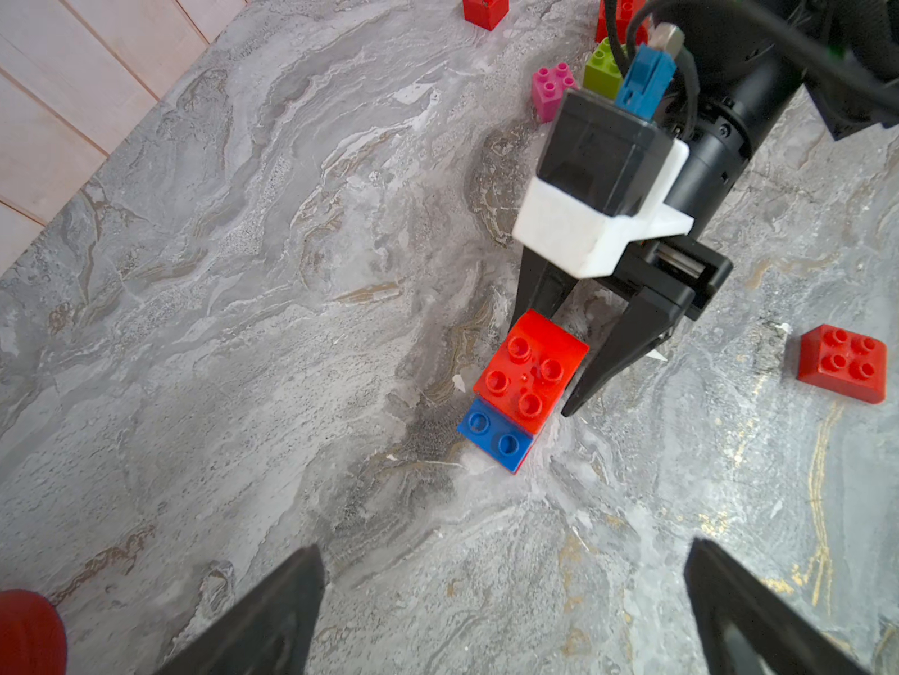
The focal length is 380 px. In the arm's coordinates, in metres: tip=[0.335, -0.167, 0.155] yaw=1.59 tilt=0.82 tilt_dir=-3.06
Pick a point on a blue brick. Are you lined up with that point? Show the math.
Blue brick: at (486, 427)
Going straight down, the gripper lands at: (522, 521)
Gap right in the picture ≈ -0.013 m
Gap up in the picture ≈ 0.042 m
Picture right, in the arm's axes = (cos(yaw), sin(yaw)) = (cos(1.59), sin(1.59)) = (-0.019, 1.000)
Picture up, in the arm's axes = (-sin(yaw), cos(yaw)) = (-1.000, -0.019)
Move = gap right × picture right + gap up × picture up = -0.013 × (-0.019, 1.000) + 0.042 × (-1.000, -0.019) = (-0.042, -0.014) m
Goal = tip + move = (0.335, -0.167) + (-0.042, -0.014) = (0.293, -0.181) m
Length of the move = √((-0.042)² + (-0.014)²) = 0.044 m
Lined up (within 0.02 m)? 0.044 ≥ 0.02, so no
